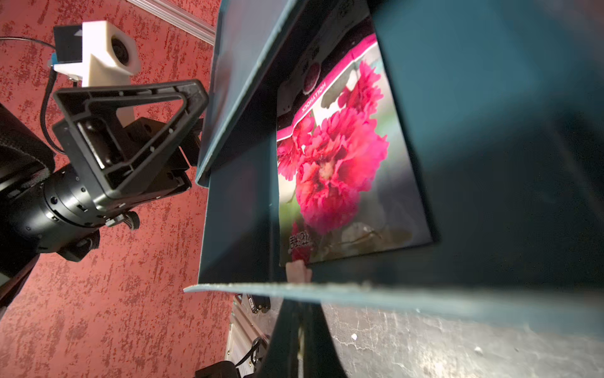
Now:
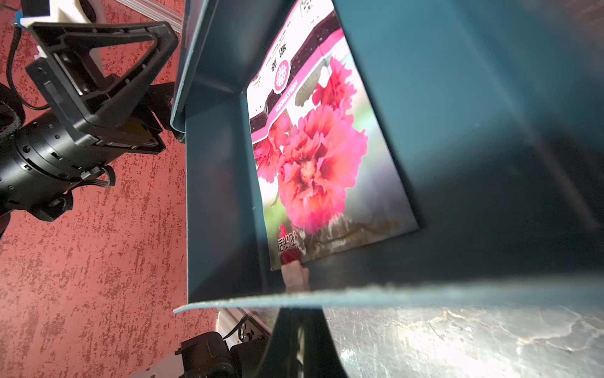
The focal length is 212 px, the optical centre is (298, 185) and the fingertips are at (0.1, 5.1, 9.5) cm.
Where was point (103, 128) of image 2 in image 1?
[124, 198]
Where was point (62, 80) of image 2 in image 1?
[84, 151]
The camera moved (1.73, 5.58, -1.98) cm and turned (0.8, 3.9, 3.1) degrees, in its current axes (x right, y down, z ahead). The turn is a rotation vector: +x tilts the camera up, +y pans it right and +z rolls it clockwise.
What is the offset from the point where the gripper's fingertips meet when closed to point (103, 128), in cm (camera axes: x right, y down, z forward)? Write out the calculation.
In image 1: (124, 198)
Lens distortion: small
With the camera's turn undone = (124, 198) rotated by (-0.8, -3.9, -3.1) degrees = (99, 212)
Shift in y = 212 - 128 = 84 px
Pixels from centre = 212 - 185 = 27 px
Depth = (focal length × move down - pixels from centre × move ahead) / shift = (212 × 5.58 - 27 × (-1.98)) / 84 = (1182.96 - (-53.46)) / 84 = 1236.42 / 84 = 14.7 cm
Right of the camera ≈ -13.6 cm
Down from the camera ≈ -3.7 cm
From the fingertips = (right, down, depth) - fingertips = (-13.6, -3.7, 14.7) - (0.1, 5.1, 9.5) = (-13.7, -8.8, 5.2) cm
Between the fingers? no
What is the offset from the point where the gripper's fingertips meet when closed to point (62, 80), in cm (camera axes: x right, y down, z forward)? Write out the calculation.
In image 1: (84, 151)
Lens distortion: small
With the camera's turn undone = (84, 151) rotated by (-0.8, -3.9, -3.1) degrees = (51, 164)
Shift in y = 164 - 80 = 84 px
Pixels from centre = 164 - 185 = -21 px
Depth = (focal length × move down - pixels from centre × move ahead) / shift = (212 × 5.58 - (-21) × (-1.98)) / 84 = (1182.96 - 41.58) / 84 = 1141.38 / 84 = 13.6 cm
Right of the camera ≈ -15.2 cm
Down from the camera ≈ -6.3 cm
From the fingertips = (right, down, depth) - fingertips = (-15.2, -6.3, 13.6) - (0.1, 5.1, 9.5) = (-15.3, -11.4, 4.1) cm
Between the fingers? no
